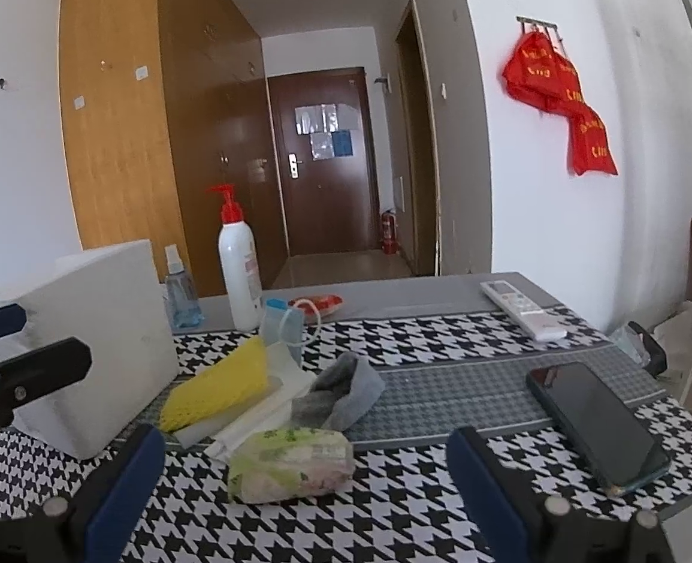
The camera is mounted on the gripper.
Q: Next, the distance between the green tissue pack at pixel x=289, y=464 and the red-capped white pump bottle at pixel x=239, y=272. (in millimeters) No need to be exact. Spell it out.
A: three hundred millimetres
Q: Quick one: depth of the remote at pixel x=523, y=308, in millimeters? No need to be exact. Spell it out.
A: four hundred forty-four millimetres
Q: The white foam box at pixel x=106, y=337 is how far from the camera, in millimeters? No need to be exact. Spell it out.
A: two hundred seventy-six millimetres
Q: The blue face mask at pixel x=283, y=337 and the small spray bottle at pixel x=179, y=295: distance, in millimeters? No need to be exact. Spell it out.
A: two hundred fifty-one millimetres
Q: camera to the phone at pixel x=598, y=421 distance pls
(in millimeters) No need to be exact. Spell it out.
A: two hundred thirty-seven millimetres
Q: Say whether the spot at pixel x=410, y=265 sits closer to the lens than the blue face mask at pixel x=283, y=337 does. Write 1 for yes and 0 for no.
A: 0
